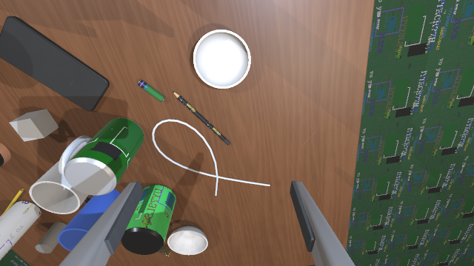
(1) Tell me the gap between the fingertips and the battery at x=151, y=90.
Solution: roughly 10.7 in
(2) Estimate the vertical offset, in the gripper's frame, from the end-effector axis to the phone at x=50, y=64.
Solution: It's 0.7 in up.
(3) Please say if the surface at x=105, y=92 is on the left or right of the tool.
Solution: Should be left.
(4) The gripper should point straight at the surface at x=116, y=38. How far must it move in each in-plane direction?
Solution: Adjust 6.2 in left and 2.1 in up.
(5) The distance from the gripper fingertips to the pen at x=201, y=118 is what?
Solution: approx 10.3 in
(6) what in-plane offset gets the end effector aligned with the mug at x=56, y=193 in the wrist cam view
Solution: Just 10.8 in left and 6.6 in down.
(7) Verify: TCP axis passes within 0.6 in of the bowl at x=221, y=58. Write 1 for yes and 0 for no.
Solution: 0
